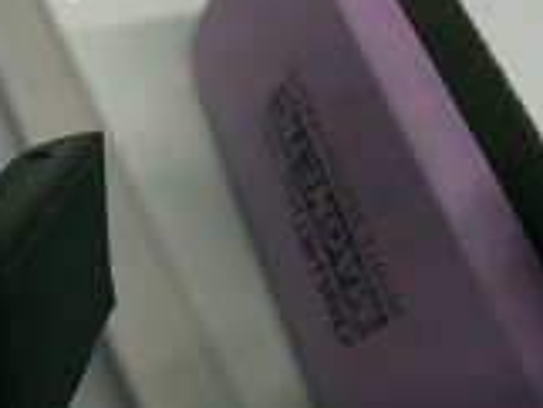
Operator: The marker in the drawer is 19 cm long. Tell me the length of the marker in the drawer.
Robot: 19 cm
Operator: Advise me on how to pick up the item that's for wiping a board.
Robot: Grip it gently across its narrow sides, keeping the felt wiping face clear of the fingers.
Operator: quick check: the spot at (28, 342) or the spot at (406, 389) closer to cam?
Robot: spot at (28, 342)
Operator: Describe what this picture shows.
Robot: A purple magnetic whiteboard eraser with a dark pad lies on a pale surface, with a dark gripper finger at the left edge.
Operator: Give the depth of the spot at (156, 274) relative to the camera. (in mm)
Robot: 143
Operator: From the purple foam whiteboard eraser located at (396, 261), how far is the spot at (470, 251) in mm?
Robot: 13
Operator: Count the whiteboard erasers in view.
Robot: Just one.
